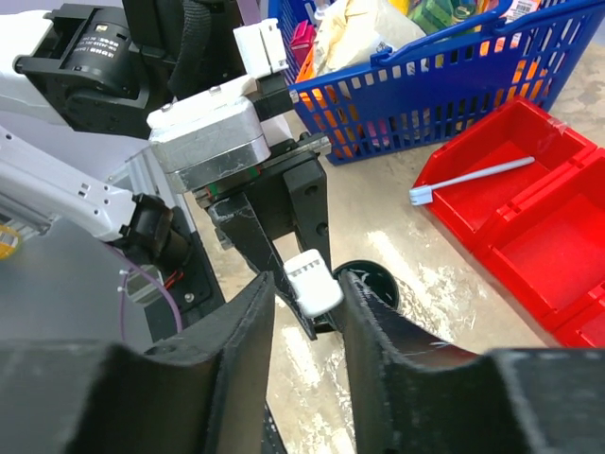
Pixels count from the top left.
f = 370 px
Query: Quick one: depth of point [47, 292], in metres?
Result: approximately 0.681 metres
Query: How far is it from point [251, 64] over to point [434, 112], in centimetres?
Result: approximately 42.2 centimetres
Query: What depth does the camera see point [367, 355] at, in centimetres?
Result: approximately 6.7 centimetres
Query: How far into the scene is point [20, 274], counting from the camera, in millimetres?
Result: approximately 727 millimetres
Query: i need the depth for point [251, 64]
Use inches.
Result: approximately 5.5 inches
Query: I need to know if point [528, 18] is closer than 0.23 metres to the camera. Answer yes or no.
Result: no
